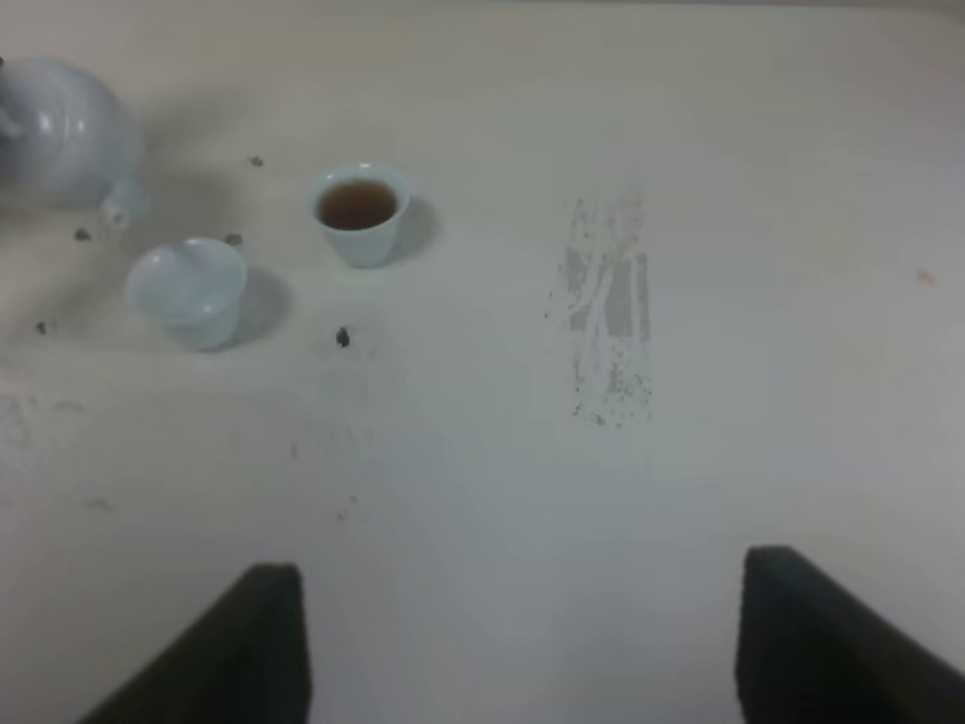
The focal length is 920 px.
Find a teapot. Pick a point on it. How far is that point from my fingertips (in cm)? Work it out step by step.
Where the fingertips would meet: pixel (504, 592), depth ≈ 12.0 cm
Teapot: pixel (71, 144), depth ≈ 41.5 cm
Forward = object depth - fingertip depth = 41.5 - 12.0 = 29.5 cm
Right of the fingertips ≈ -18.8 cm
Down from the fingertips ≈ -12.8 cm
Distance = √(forward² + right² + down²) = √(29.5² + (-18.8)² + (-12.8)²) = 37.2 cm
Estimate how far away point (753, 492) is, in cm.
43.2
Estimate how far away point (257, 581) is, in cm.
10.9
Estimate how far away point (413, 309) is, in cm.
50.2
